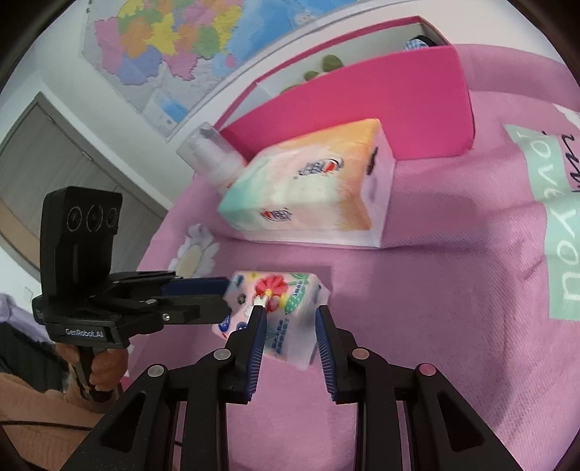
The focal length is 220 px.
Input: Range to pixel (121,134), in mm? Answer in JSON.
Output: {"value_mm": 739}
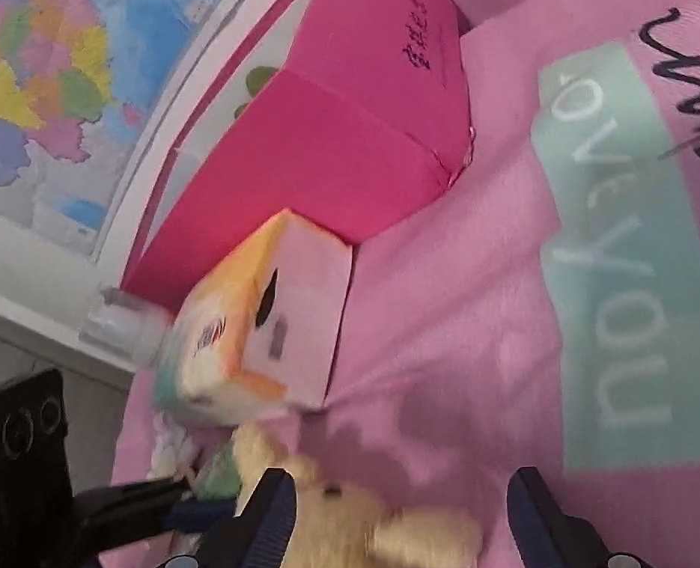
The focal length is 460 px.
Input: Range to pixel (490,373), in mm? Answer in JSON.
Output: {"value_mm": 142}
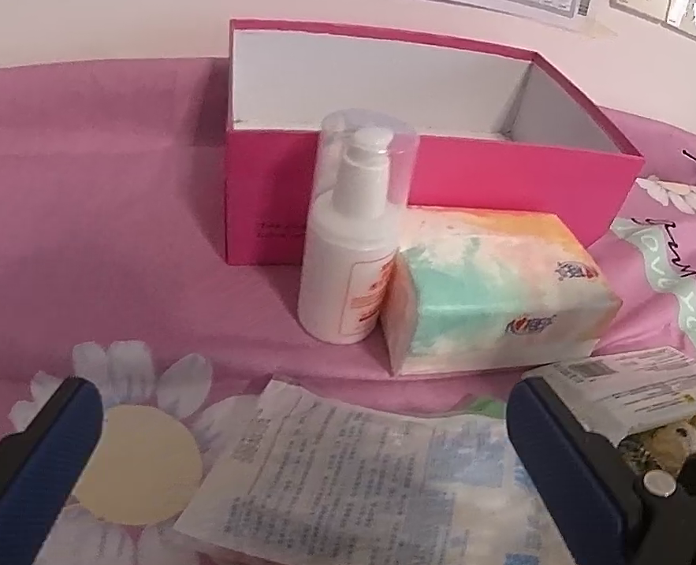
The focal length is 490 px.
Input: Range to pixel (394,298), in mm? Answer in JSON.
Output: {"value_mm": 243}
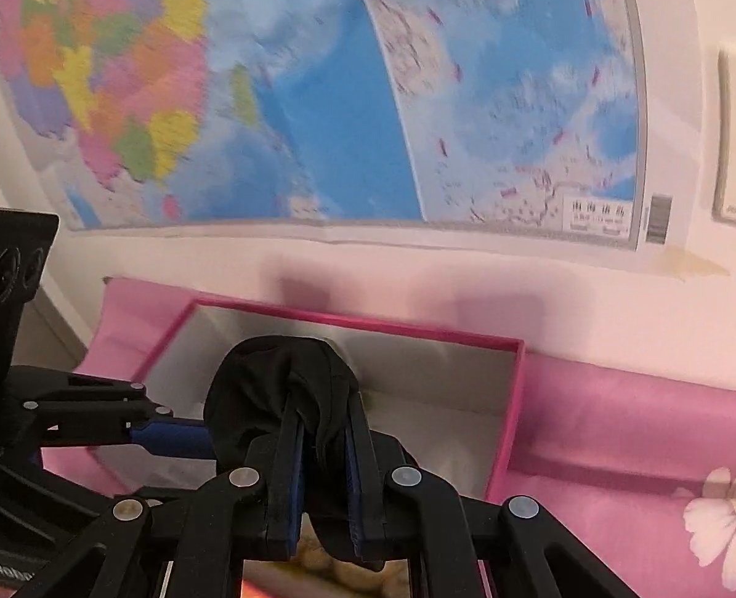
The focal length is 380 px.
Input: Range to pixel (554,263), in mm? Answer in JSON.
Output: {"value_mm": 210}
